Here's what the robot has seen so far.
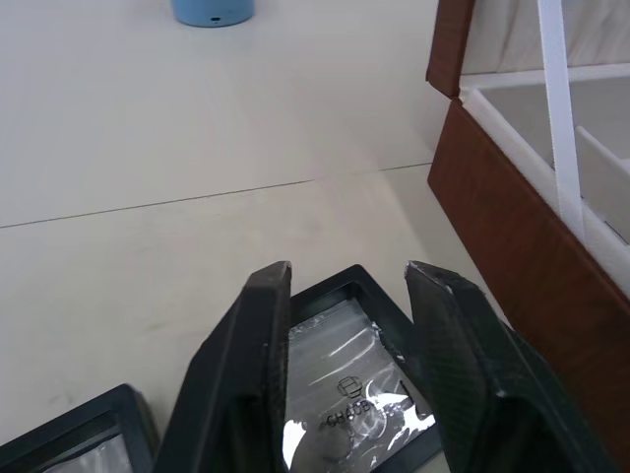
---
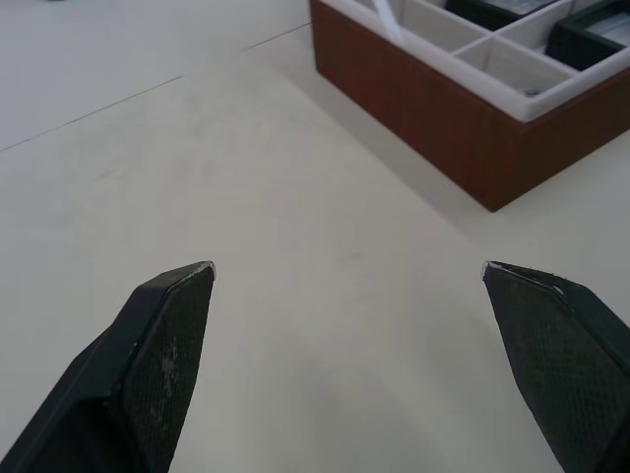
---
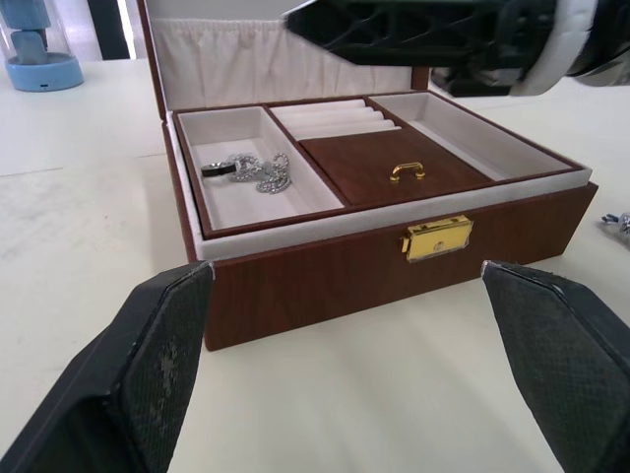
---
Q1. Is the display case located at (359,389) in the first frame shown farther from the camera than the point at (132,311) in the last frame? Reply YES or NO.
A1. YES.

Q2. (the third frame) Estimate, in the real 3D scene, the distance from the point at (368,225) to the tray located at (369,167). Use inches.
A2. Approximately 1.8 in.

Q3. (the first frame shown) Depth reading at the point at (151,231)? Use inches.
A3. Approximately 7.6 in.

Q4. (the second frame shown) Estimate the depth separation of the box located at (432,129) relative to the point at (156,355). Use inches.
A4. Approximately 5.3 in.

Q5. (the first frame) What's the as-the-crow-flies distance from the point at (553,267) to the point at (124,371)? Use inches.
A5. Approximately 6.3 in.

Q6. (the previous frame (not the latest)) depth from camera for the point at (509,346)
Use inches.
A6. Approximately 3.5 in.

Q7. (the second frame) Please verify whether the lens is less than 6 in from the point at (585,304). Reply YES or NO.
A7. YES.

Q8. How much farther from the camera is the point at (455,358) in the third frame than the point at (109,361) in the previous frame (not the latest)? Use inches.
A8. 4.8 in.

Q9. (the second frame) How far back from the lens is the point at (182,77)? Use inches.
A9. Approximately 11.8 in.

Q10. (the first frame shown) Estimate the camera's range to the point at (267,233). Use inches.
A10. Approximately 7.6 in.

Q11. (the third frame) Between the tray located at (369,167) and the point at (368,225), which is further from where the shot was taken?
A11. The tray located at (369,167).

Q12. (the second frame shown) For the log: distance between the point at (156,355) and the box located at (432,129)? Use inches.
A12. Approximately 6.9 in.

